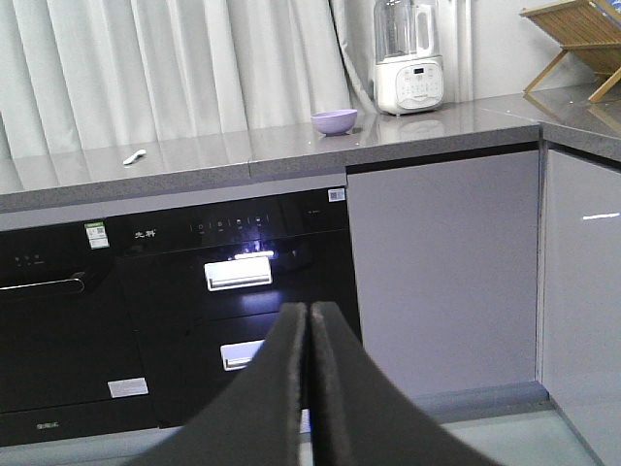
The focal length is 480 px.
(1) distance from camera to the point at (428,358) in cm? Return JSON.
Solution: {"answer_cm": 134}
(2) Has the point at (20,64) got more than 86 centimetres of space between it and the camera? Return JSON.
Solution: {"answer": true}
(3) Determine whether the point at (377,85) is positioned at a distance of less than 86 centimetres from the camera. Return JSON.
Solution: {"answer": false}
